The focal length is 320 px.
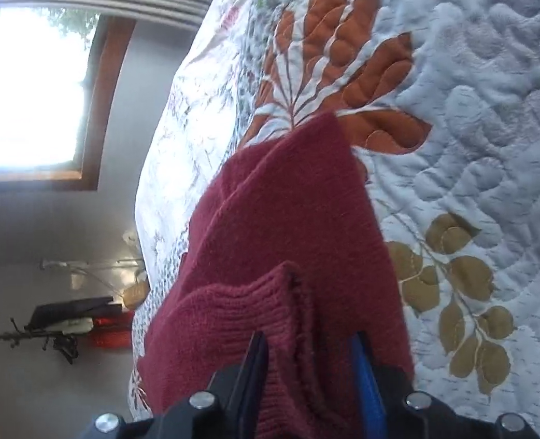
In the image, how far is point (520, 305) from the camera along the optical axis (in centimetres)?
11.4

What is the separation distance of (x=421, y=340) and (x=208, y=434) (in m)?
0.11

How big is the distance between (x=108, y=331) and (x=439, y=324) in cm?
264.1

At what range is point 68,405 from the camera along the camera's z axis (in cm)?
182.4

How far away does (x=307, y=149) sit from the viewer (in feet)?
0.45

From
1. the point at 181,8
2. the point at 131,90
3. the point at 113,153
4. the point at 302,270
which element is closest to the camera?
the point at 302,270

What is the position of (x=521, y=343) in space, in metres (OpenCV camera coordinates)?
(0.122, 0.057, 0.109)

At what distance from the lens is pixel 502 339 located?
116 millimetres

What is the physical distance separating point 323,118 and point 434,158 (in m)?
0.06

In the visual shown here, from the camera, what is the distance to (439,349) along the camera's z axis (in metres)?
0.13

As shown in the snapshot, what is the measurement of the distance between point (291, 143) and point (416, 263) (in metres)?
0.08

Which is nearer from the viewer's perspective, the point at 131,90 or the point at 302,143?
the point at 302,143

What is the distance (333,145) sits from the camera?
0.13 m

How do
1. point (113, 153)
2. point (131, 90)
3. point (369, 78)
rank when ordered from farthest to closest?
point (113, 153)
point (131, 90)
point (369, 78)

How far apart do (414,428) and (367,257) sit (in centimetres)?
7.2

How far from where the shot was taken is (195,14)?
1.28 m

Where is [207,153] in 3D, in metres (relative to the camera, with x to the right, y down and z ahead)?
(-0.159, -0.165, 0.773)

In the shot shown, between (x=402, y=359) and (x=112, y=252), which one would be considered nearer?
(x=402, y=359)

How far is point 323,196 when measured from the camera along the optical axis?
5.18 inches

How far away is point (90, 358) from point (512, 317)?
111.15 inches

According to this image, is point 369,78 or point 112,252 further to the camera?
point 112,252

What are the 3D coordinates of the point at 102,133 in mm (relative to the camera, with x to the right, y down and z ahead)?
(-1095, -587, 1807)

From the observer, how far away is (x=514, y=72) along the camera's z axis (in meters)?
0.10
